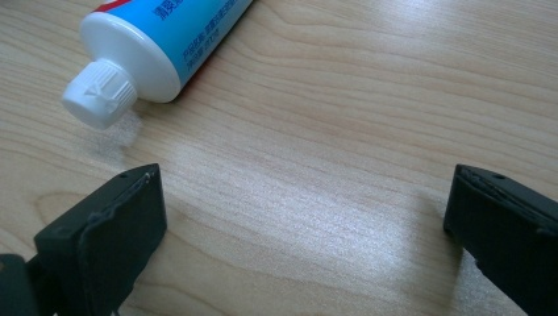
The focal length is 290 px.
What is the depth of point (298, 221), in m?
0.100
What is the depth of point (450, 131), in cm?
11.5
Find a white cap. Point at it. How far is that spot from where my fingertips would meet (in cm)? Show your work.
Where the fingertips would meet: pixel (301, 174), depth ≈ 11.2 cm
White cap: pixel (99, 96), depth ≈ 9.0 cm
Ahead = object depth - fingertip depth = 9.0 - 11.2 = -2.2 cm
Right of the fingertips ≈ -6.6 cm
Down from the fingertips ≈ -2.6 cm
Distance = sqrt(ahead^2 + right^2 + down^2) = sqrt((-2.2)^2 + (-6.6)^2 + (-2.6)^2) = 7.4 cm
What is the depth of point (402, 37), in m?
0.138
